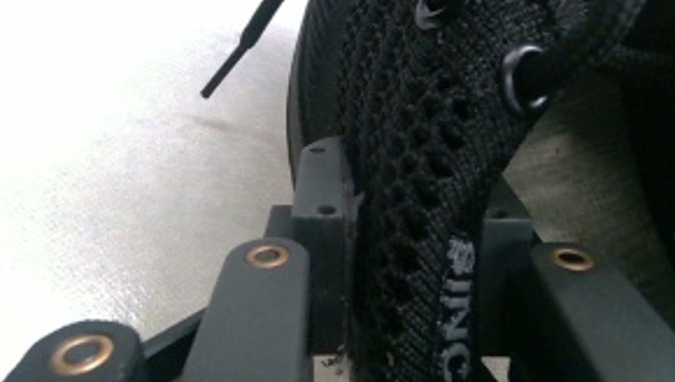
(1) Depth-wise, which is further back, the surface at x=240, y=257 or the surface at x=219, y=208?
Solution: surface at x=219, y=208
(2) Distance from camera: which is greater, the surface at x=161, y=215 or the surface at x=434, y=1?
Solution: surface at x=161, y=215
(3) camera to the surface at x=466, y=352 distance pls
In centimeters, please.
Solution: 7.8
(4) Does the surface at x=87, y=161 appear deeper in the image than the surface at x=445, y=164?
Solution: yes
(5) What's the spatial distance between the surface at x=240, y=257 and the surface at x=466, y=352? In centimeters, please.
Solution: 3.8
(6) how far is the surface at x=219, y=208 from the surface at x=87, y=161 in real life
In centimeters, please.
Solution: 9.2
